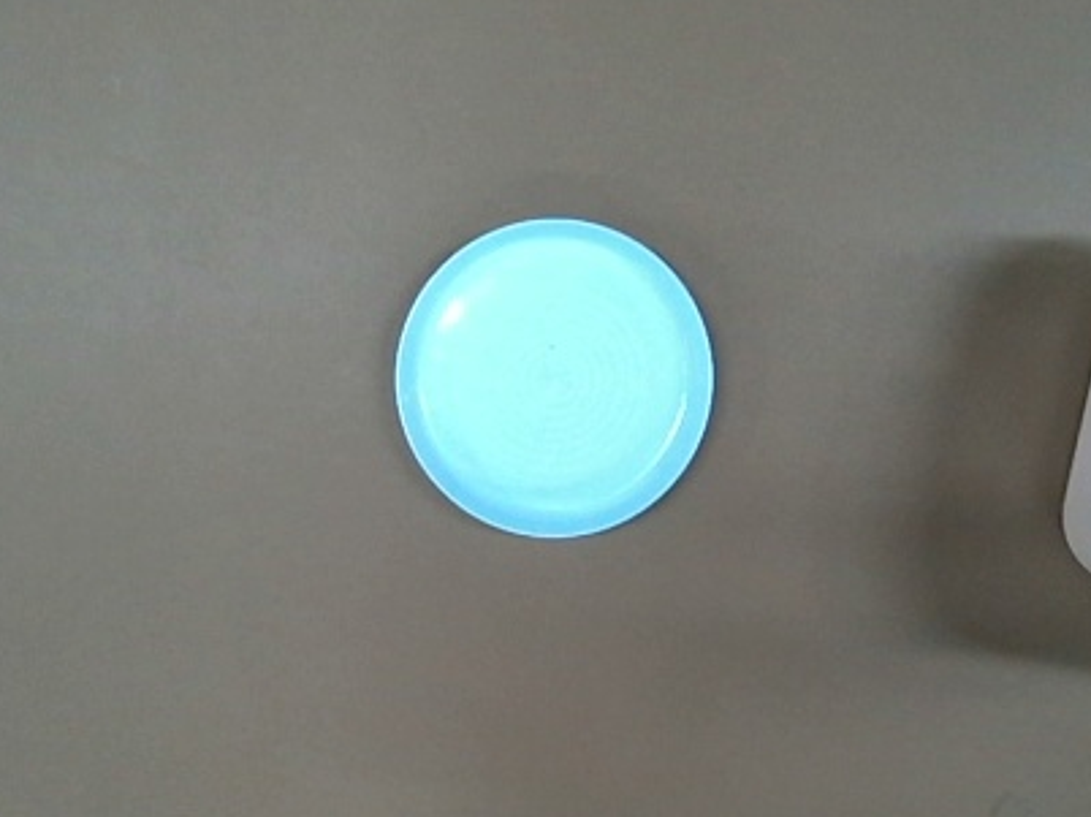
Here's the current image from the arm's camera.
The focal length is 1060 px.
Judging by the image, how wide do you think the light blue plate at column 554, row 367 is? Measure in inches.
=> Around 7.3 in
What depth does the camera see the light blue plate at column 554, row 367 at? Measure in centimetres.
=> Around 62.5 cm
